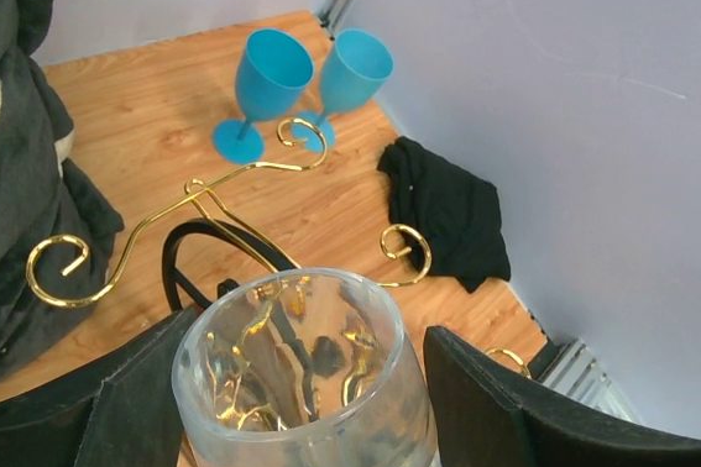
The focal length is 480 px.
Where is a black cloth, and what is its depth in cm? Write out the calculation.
Position in the image: (451, 206)
Opposite edges: (431, 152), (461, 285)
Size in pixels = sqrt((461 - 431)^2 + (285 - 152)^2) = 136 px
Physical size ≈ 21.3 cm
Depth = focal length * physical size / size in pixels = 480 * 21.3 / 136 = 75.2 cm
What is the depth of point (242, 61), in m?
0.545
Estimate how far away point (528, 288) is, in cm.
84.9
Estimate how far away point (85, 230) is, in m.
0.458
